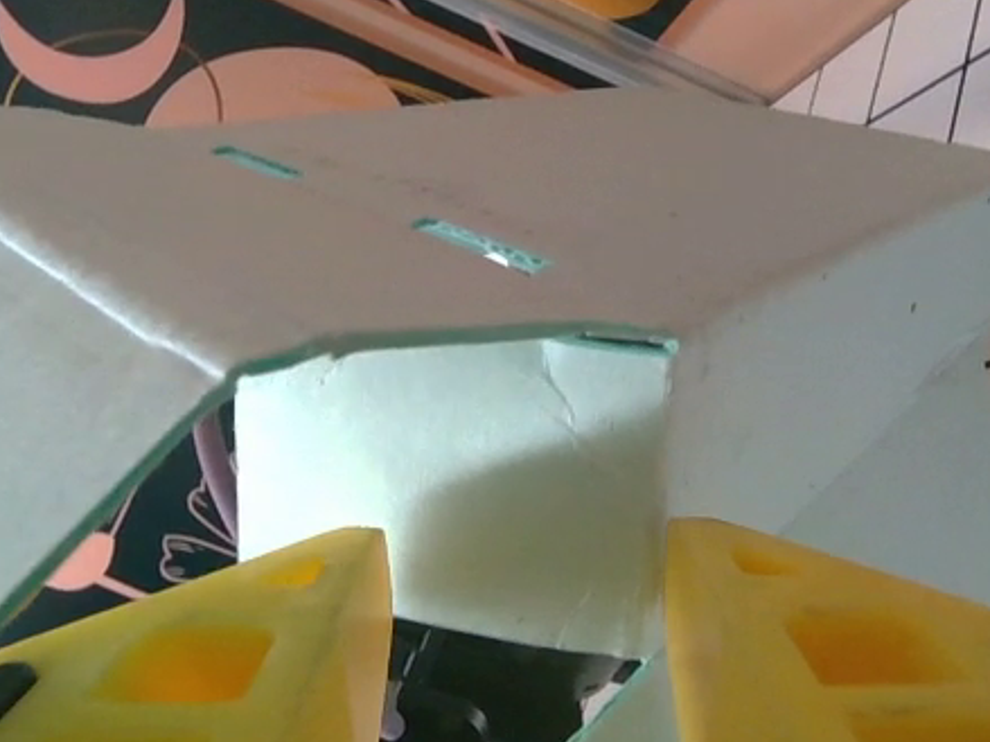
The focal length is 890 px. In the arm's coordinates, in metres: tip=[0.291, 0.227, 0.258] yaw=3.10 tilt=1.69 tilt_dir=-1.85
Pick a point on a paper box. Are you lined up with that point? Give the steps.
Paper box: pixel (497, 470)
Spot straight below the gripper: (588, 598)
Offset right in the image ≈ 0.006 m (as if seen from straight overhead; perspective puts the point's pixel left of the landing spot)
Offset up in the image ≈ 0.007 m
Image right, in the arm's axes = (cos(yaw), sin(yaw)) = (cos(3.10), sin(3.10)) = (-0.999, 0.042)
Image up, in the arm's axes = (-sin(yaw), cos(yaw)) = (-0.042, -0.999)
Move = offset right × image right + offset up × image up = 0.006 × (-0.999, 0.042) + 0.007 × (-0.042, -0.999) = (-0.006, -0.007) m
Target = tip + move = (0.291, 0.227) + (-0.006, -0.007) = (0.285, 0.220) m
Distance to move = √((-0.006)² + (-0.007)²) = 0.009 m
Lined up (within 0.02 m)? 0.009 < 0.02, so yes
